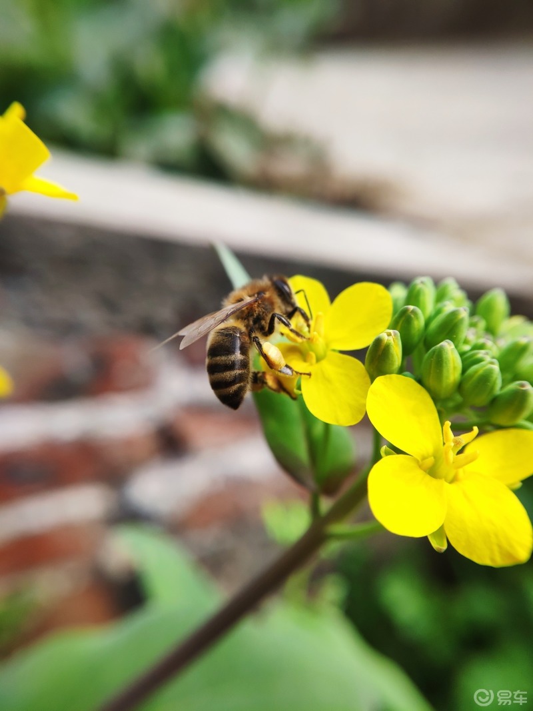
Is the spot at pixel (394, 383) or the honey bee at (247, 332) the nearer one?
spot at pixel (394, 383)
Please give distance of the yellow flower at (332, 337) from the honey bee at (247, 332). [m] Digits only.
0.014
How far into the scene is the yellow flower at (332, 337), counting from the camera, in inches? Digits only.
2.7
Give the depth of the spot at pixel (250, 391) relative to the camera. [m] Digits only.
0.076
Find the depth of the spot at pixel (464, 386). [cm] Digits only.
6.6
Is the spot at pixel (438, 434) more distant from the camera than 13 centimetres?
no
